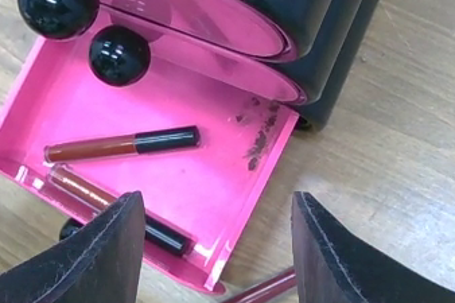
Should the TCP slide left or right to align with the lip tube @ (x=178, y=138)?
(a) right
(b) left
b
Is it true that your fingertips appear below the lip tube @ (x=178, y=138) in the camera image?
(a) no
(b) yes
b
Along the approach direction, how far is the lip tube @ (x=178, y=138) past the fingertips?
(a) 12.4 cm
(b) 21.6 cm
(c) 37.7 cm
a
